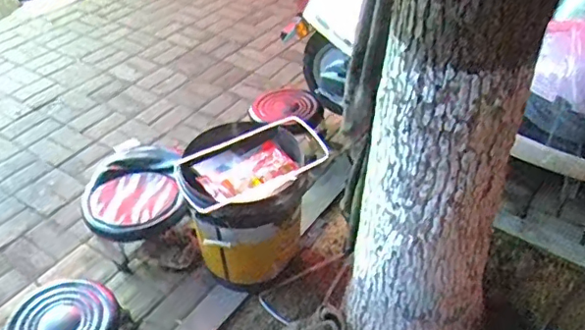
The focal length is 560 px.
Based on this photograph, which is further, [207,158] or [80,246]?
[80,246]

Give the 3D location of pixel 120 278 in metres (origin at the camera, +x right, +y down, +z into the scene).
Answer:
(-0.559, 0.368, 1.812)

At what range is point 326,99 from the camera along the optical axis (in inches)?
92.77

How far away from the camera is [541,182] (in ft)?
6.149

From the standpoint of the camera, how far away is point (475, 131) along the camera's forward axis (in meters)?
0.979

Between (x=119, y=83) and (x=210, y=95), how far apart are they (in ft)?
1.679

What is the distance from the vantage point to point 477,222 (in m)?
1.150

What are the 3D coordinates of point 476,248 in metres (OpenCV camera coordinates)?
(0.393, 0.179, 1.192)

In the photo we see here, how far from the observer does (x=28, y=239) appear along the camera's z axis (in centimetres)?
191.1

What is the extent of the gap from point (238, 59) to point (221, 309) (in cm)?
149.2

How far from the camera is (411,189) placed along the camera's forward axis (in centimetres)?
107.6

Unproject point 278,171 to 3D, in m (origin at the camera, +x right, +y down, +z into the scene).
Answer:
(-0.041, 0.018, 1.604)

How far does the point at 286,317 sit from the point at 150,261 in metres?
0.473

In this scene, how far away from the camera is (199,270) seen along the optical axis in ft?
5.854

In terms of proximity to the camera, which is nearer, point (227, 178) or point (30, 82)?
point (227, 178)

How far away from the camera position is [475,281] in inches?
50.55

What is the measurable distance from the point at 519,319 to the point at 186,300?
3.277 ft

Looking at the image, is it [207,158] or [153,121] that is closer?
[207,158]

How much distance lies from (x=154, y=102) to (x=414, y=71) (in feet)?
6.729

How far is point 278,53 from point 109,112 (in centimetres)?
87.0

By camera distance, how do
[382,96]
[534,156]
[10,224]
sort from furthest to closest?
[10,224] → [534,156] → [382,96]

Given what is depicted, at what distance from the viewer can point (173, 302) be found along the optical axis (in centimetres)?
172.4

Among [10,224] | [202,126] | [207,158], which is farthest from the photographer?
[202,126]
